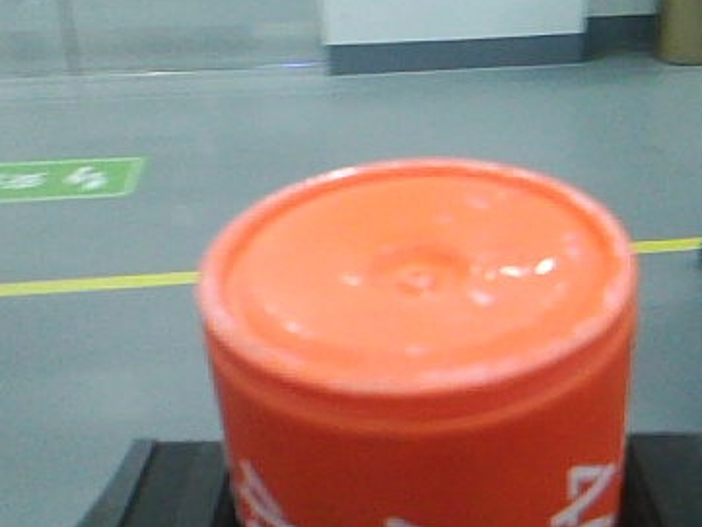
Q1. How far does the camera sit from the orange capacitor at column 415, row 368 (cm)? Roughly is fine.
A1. 8 centimetres

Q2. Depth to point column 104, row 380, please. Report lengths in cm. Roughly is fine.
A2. 186 centimetres

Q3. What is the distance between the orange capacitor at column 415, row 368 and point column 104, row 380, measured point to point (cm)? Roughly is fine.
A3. 186 centimetres

